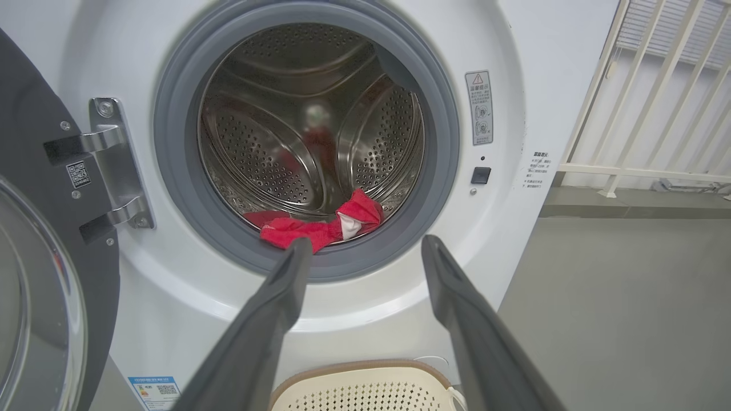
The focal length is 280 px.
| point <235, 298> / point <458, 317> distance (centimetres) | 37.5 |
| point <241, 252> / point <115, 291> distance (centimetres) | 12.6 |
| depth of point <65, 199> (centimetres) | 20.9 |
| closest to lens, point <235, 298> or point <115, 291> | point <115, 291> |
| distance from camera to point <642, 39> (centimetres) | 114.3 |
